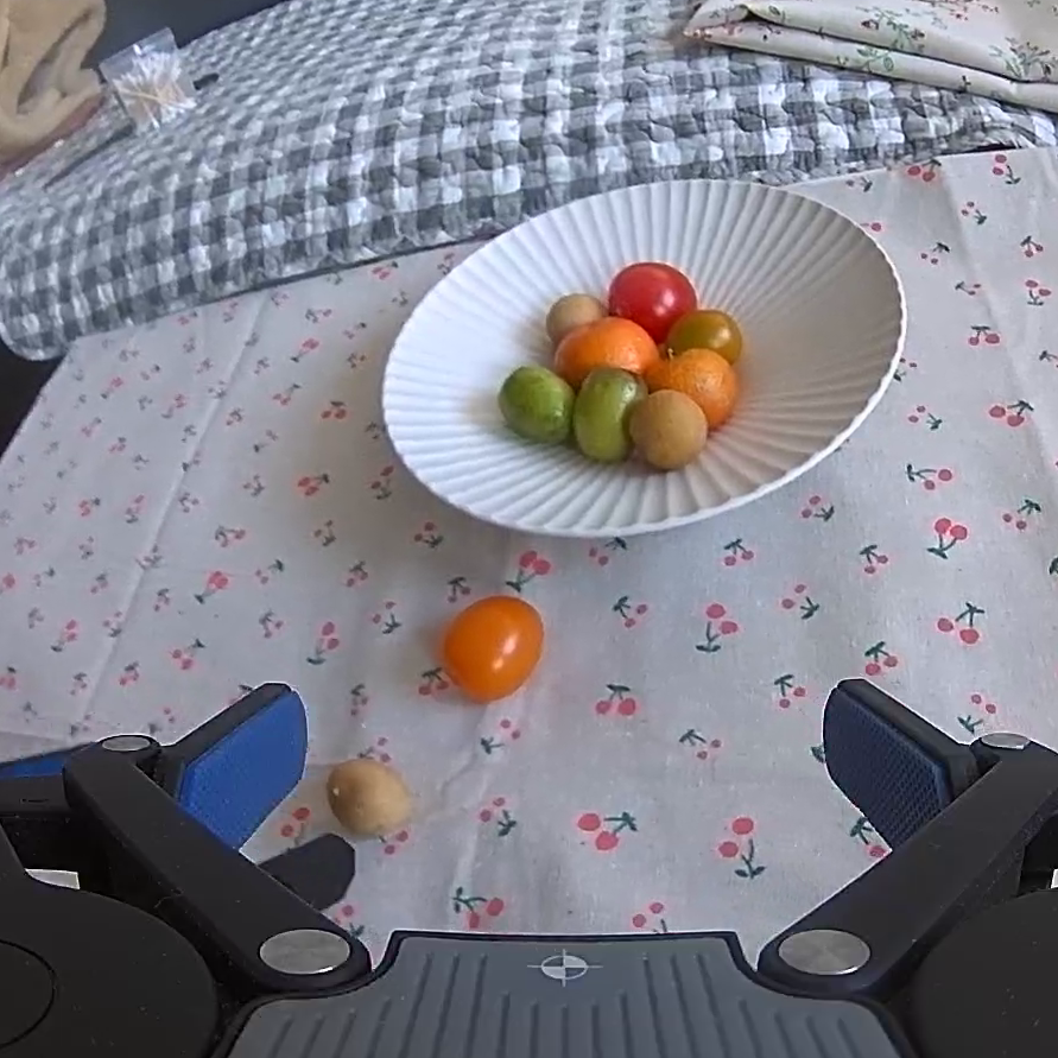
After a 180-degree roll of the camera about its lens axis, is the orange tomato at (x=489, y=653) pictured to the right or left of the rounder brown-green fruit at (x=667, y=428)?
Right
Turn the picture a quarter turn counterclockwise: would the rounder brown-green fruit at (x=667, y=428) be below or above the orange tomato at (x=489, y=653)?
Above
